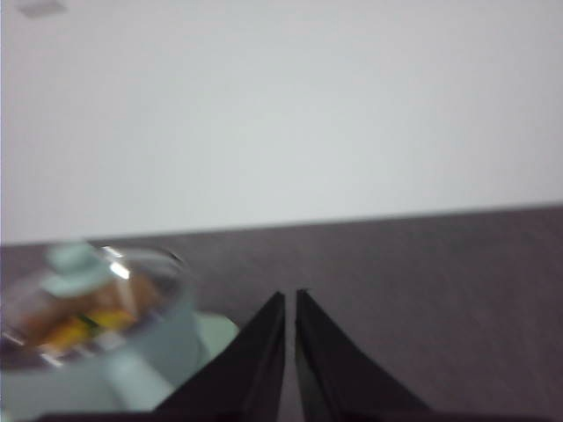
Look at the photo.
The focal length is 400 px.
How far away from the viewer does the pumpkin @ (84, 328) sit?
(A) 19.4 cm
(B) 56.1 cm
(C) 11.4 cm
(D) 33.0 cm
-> D
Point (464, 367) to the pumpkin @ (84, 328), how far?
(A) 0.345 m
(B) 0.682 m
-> A
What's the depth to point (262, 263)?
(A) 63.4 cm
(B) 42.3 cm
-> A
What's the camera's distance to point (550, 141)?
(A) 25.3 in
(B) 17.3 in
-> A
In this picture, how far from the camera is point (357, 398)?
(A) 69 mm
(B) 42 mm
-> A
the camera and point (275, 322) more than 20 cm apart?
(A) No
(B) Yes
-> A
